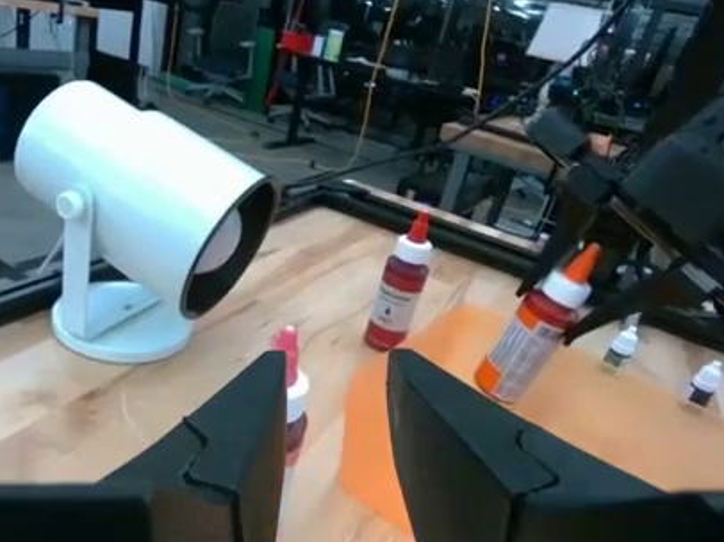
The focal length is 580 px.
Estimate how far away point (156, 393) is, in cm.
37.7
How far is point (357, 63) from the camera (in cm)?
399.9
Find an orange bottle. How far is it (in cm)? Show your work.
Position in the image: (553, 302)
Edges: (521, 305), (562, 333)
Size in pixels = √((562 - 521)² + (333 - 305)²) = 50 px
Real size ≈ 3.0 cm
Depth = focal length × real size / size in pixels = 580 × 3.0 / 50 = 34.8 cm
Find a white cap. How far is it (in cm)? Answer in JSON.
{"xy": [625, 344], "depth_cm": 53.1}
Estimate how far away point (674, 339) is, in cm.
64.5
